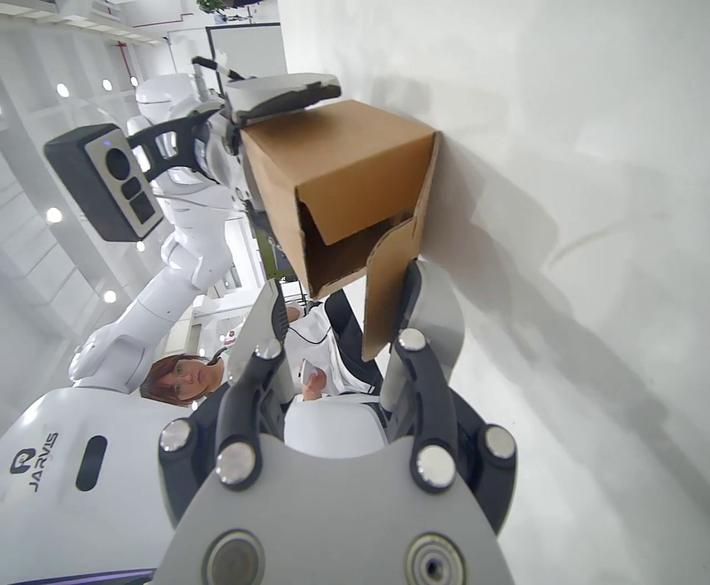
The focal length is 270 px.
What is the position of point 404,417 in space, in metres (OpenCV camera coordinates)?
(0.016, 0.038, 0.071)

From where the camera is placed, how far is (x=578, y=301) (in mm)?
81

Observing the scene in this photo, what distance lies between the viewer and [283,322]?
109mm

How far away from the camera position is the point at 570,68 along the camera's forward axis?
6.6 centimetres

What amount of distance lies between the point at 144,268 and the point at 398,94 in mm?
7014

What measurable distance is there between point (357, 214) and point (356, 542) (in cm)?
11.8

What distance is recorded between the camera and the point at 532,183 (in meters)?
0.09

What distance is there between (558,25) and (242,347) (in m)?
0.14

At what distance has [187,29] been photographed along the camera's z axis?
4597mm

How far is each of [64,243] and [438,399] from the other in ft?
19.65

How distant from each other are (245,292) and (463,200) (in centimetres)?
659.1

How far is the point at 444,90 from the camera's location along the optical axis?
0.12 metres

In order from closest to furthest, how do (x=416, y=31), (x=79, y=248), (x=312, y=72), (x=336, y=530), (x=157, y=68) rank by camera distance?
(x=336, y=530) → (x=416, y=31) → (x=312, y=72) → (x=79, y=248) → (x=157, y=68)

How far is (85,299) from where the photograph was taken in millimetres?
4196

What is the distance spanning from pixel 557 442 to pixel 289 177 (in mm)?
156

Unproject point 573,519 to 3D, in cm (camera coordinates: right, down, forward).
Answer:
(9.6, 10.1, 9.6)

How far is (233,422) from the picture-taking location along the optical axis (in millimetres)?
63

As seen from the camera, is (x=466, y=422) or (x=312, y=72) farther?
(x=312, y=72)

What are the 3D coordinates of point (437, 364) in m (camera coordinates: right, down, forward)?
(0.026, 0.024, 0.075)

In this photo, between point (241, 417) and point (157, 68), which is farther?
point (157, 68)

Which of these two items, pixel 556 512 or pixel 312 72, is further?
pixel 312 72

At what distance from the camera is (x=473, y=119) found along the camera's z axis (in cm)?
10.7

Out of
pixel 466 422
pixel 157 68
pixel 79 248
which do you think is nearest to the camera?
pixel 466 422
